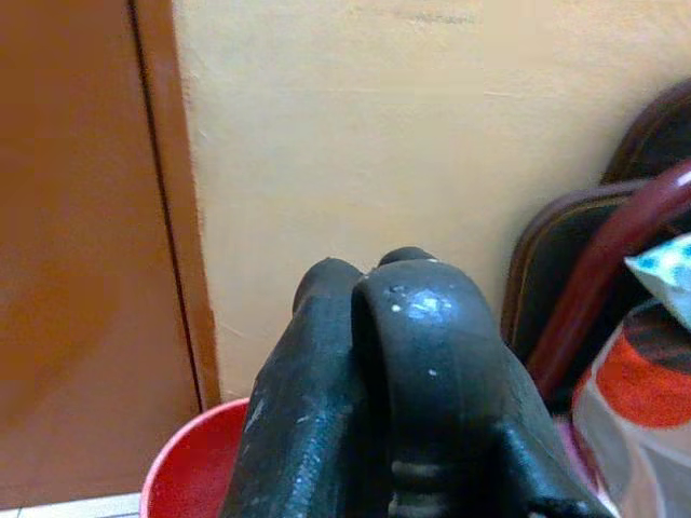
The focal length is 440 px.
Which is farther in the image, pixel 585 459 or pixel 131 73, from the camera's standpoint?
pixel 585 459

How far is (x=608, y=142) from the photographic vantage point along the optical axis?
1.734ft

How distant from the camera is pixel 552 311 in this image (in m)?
0.58

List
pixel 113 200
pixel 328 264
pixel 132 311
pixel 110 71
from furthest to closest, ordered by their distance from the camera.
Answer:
pixel 132 311
pixel 113 200
pixel 110 71
pixel 328 264

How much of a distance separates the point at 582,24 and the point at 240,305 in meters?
0.51

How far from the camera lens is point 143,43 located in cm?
40.3

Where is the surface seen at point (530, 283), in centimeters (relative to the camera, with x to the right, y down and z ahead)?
(23.5, 4.0, 56.1)

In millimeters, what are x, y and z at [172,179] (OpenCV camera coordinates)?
(-191, -79, 479)

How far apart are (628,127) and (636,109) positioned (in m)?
0.02

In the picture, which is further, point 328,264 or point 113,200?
point 113,200

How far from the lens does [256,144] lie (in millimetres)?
471

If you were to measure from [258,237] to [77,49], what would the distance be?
0.26 m

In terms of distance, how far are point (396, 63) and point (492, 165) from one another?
172 millimetres

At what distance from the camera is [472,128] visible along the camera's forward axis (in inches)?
19.41

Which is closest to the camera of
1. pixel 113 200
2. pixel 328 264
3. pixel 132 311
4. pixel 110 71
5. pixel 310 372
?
pixel 310 372

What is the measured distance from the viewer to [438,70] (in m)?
0.45

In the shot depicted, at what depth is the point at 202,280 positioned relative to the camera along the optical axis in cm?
55.9

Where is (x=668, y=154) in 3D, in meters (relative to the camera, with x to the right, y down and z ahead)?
(0.378, -0.113, 0.514)

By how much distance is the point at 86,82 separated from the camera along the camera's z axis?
0.42 meters

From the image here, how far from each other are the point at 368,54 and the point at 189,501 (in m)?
0.65

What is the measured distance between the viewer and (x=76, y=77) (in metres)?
0.41

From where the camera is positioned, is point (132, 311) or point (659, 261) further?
point (132, 311)

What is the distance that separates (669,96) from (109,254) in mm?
670
